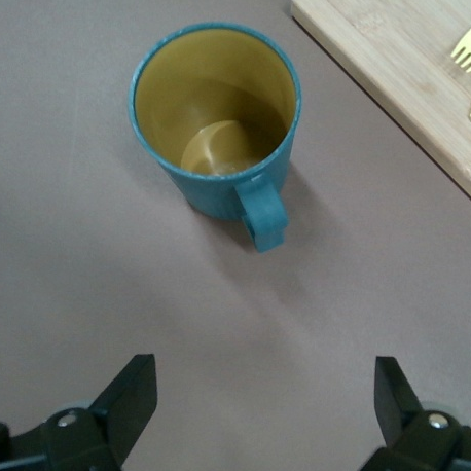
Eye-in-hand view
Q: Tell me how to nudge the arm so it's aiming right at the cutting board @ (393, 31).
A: 9 cm right and 20 cm up
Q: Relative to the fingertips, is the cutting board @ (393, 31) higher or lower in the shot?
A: higher
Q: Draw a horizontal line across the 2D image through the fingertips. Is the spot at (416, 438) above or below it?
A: below
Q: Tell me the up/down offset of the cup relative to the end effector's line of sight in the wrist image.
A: 14 cm up
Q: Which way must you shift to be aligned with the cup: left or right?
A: left
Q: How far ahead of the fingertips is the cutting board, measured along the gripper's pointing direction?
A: approx. 15 cm
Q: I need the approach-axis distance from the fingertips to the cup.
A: approx. 11 cm
